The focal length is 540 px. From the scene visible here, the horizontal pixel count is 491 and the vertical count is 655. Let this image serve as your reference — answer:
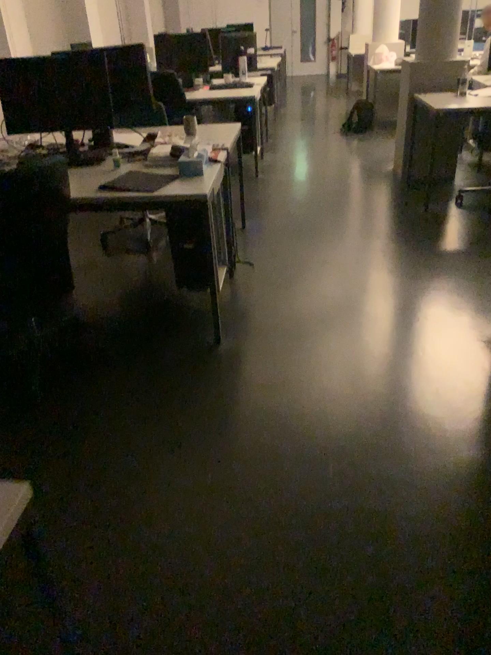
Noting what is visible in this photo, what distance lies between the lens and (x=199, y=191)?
7.85 ft

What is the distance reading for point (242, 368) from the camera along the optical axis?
2.41 m

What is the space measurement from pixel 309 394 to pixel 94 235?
2.51 meters

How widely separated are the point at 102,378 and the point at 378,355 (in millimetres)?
1242

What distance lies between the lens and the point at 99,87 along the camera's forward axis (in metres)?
2.76

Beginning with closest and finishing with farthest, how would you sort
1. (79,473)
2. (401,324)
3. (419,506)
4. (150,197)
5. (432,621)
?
(432,621) → (419,506) → (79,473) → (150,197) → (401,324)

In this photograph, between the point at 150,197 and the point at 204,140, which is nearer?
the point at 150,197

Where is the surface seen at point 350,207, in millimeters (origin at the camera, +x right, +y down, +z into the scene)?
(852, -909, 4340)

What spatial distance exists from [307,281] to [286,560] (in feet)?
6.13

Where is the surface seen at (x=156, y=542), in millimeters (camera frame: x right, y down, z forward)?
(-265, 666, 1619)

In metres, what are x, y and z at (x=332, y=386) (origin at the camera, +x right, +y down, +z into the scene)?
(0.37, 0.28, 2.25)

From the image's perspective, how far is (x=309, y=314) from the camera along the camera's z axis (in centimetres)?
280

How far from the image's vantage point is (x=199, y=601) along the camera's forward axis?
145 centimetres

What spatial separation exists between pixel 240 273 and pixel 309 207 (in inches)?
54.2

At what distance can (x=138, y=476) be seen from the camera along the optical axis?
1865 mm

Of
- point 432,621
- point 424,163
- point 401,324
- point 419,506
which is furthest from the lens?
point 424,163

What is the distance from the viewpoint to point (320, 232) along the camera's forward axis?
12.7 feet

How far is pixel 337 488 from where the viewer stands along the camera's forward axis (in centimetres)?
177

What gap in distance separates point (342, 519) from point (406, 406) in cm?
63

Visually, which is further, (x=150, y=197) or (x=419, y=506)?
(x=150, y=197)

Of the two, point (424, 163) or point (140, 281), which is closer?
point (140, 281)

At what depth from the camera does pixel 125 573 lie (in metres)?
1.53

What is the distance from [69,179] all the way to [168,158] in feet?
1.67
